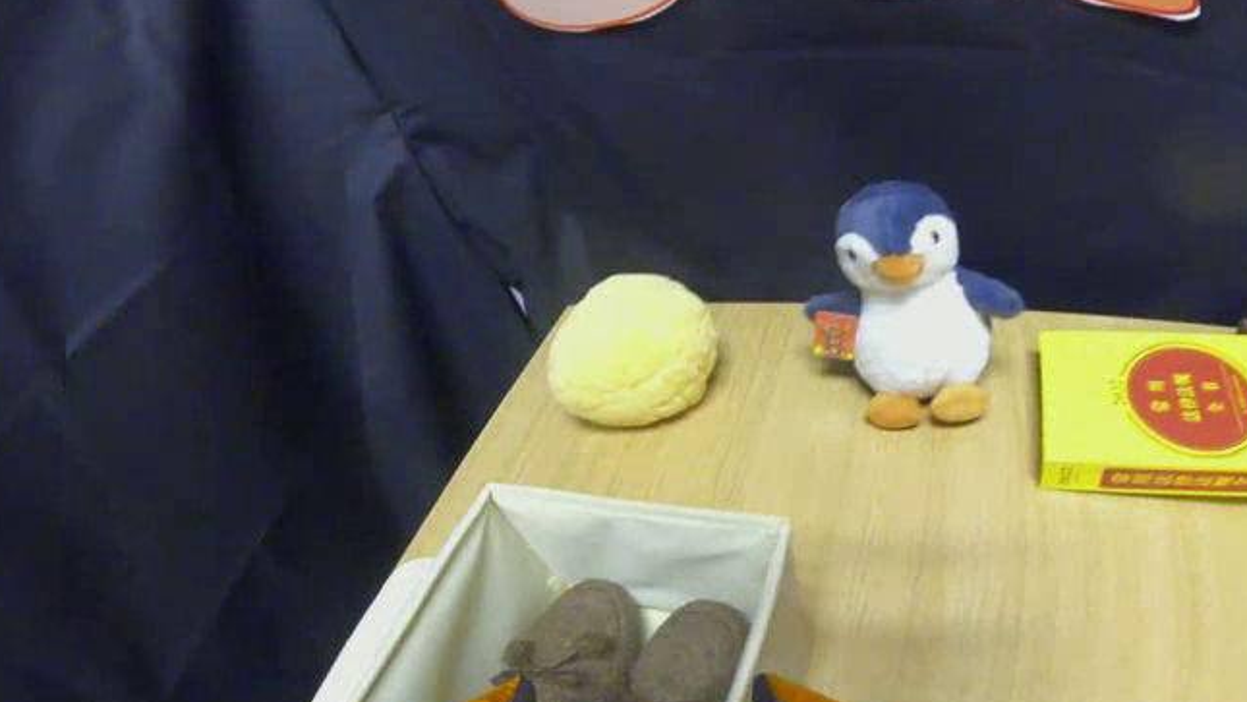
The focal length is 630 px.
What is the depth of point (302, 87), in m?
0.665
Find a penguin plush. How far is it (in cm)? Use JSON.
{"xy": [913, 310], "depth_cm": 48.3}
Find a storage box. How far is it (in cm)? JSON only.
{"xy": [468, 590], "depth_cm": 37.3}
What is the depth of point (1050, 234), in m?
0.574
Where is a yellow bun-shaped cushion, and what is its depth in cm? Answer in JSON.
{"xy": [633, 351], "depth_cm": 56.0}
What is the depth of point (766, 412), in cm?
60.4
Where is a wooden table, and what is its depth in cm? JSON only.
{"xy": [1087, 658], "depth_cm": 33.6}
